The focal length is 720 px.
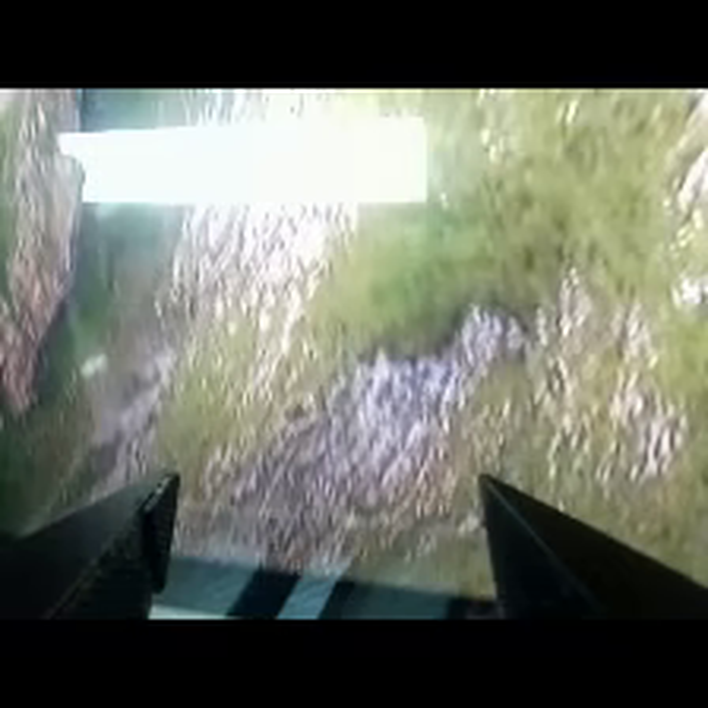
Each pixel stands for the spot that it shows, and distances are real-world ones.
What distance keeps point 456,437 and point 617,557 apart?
0.192 metres

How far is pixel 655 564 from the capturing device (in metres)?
0.118

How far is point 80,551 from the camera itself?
0.118m

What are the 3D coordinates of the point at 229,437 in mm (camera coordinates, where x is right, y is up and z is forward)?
(-38, -22, 354)

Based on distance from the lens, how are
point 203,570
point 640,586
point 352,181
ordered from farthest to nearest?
point 203,570, point 352,181, point 640,586

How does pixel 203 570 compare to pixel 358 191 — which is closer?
pixel 358 191

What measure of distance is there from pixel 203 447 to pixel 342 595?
10.6 cm

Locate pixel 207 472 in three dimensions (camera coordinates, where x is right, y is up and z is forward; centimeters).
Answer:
(-5.1, -4.0, 36.8)

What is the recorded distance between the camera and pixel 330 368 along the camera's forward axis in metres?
0.317

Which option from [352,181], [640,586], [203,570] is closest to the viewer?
[640,586]

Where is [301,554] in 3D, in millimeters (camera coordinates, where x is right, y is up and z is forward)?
(-3, -83, 372)

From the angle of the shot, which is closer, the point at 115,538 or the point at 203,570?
the point at 115,538

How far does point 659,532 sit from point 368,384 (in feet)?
0.440

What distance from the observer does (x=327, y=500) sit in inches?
13.82

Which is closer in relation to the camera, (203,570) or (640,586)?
(640,586)

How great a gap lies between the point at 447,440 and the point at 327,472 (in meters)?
0.062

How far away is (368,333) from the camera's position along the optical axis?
0.996 ft

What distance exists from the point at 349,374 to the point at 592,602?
0.208 meters

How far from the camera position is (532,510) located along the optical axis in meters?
0.143

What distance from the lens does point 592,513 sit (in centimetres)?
30.5

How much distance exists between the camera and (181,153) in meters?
0.296

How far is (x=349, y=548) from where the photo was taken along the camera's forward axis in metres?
0.360

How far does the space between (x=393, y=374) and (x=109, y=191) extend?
0.481 ft
